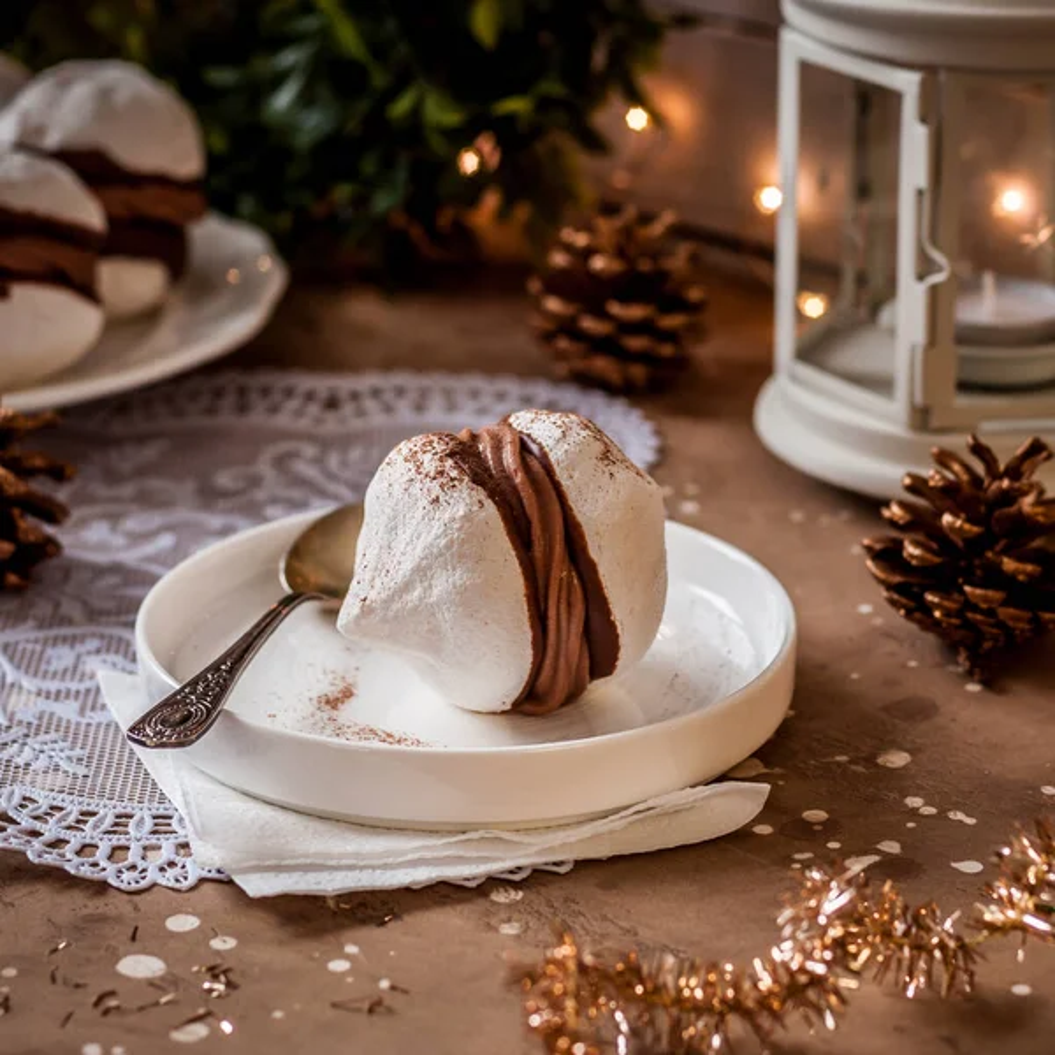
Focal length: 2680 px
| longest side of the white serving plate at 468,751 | 149 millimetres |
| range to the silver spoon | 689 millimetres |
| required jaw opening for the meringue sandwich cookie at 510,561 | 71 millimetres |
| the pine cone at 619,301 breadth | 60 millimetres |
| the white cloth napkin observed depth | 590 millimetres |
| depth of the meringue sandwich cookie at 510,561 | 604 millimetres |
